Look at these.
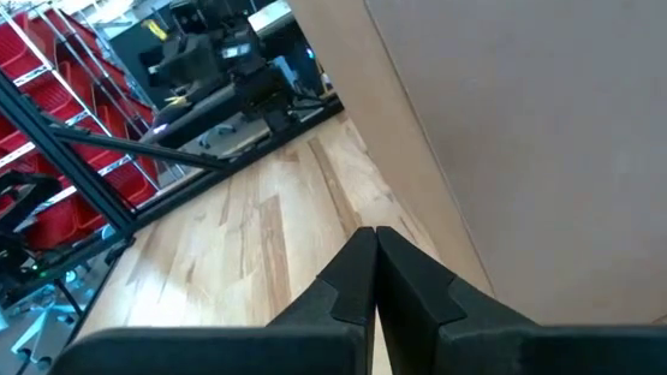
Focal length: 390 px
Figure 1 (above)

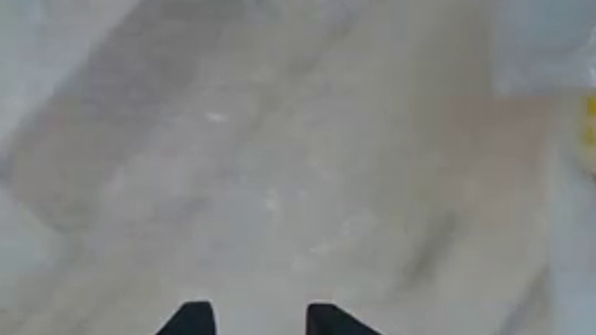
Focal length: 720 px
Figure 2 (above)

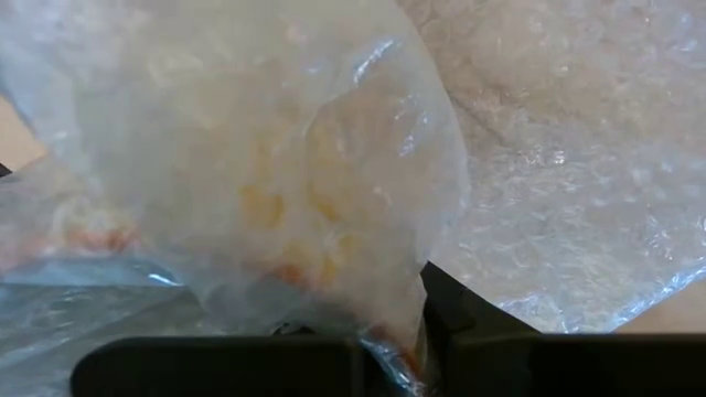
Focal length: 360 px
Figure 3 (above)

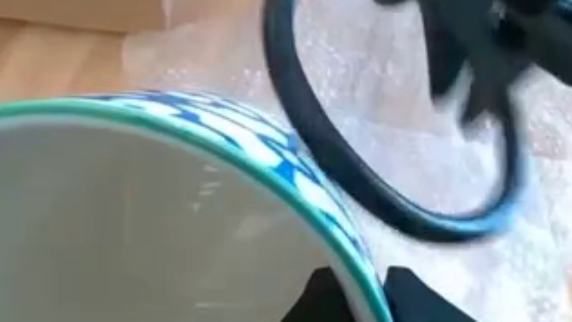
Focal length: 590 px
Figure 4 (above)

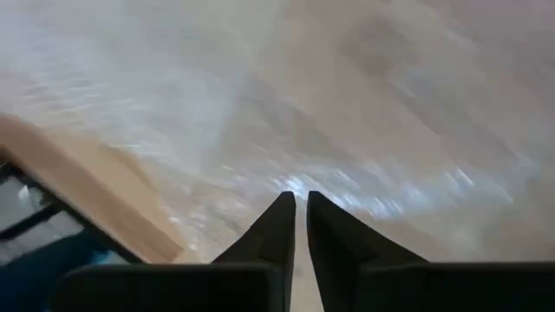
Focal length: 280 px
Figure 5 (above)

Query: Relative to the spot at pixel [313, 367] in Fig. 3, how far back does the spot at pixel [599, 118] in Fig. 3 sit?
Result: Roughly 8.1 centimeters.
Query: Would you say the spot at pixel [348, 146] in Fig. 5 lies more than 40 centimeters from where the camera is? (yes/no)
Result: no
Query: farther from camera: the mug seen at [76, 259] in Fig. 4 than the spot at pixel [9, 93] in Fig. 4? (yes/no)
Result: no
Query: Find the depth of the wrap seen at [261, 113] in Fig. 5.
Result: Somewhere near 19.8 centimeters.
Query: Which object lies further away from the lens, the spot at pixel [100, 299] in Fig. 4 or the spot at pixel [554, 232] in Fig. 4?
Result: It's the spot at pixel [554, 232] in Fig. 4.
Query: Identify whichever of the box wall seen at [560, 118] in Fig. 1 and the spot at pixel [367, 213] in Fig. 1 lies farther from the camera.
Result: The spot at pixel [367, 213] in Fig. 1 is more distant.
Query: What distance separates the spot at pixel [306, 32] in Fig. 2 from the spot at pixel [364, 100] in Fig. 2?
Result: Looks like 3.3 centimeters.
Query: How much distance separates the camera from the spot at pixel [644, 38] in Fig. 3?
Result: Maybe 10.4 centimeters.
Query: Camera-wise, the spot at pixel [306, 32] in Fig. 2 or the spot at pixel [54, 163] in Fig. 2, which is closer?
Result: The nearer one is the spot at pixel [54, 163] in Fig. 2.
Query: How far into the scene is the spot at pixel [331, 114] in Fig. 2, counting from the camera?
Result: The depth is 26.9 centimeters.
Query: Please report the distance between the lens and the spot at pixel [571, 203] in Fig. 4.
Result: About 45.9 centimeters from the camera.
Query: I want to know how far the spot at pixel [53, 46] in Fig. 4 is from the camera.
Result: Its depth is about 48.8 centimeters.
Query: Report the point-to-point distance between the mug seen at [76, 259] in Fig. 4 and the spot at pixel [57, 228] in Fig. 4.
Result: Approximately 0.9 centimeters.
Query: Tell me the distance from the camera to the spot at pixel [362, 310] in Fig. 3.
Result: 6.5 centimeters.
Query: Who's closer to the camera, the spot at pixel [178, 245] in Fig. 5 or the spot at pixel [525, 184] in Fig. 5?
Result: Going with the spot at pixel [525, 184] in Fig. 5.
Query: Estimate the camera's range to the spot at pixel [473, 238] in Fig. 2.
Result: 28.1 centimeters or so.
